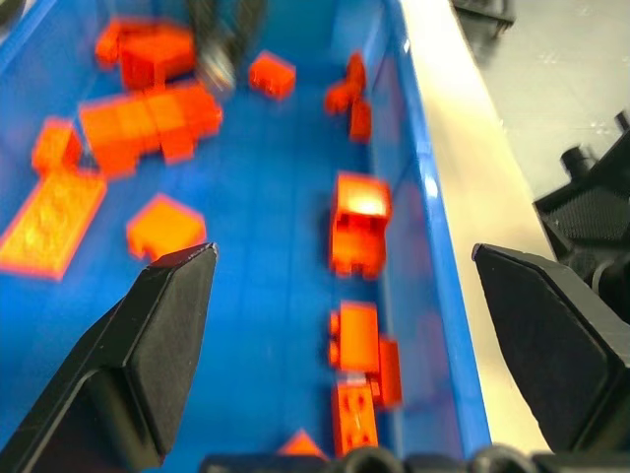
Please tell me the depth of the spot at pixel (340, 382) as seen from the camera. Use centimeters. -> 18.2 centimeters
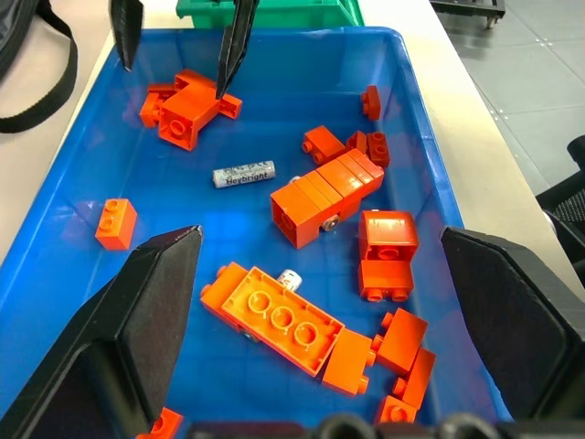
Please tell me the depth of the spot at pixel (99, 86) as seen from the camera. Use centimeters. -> 24.6 centimeters
